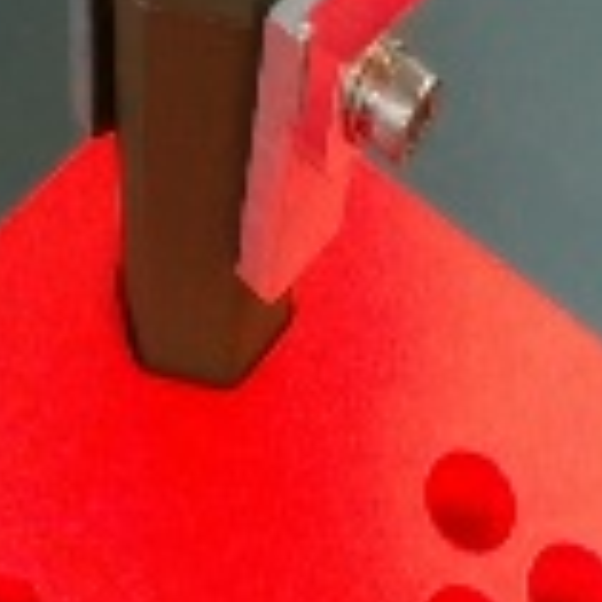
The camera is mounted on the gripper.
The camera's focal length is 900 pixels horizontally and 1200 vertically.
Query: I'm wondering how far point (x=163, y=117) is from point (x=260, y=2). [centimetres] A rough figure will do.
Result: Around 2 centimetres.
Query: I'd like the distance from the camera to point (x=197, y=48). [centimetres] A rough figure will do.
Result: Point (x=197, y=48) sits about 12 centimetres away.
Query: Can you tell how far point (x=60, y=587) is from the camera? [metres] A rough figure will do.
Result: I'd estimate 0.14 metres.
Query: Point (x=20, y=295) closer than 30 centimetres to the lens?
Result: yes
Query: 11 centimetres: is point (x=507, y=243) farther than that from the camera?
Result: yes
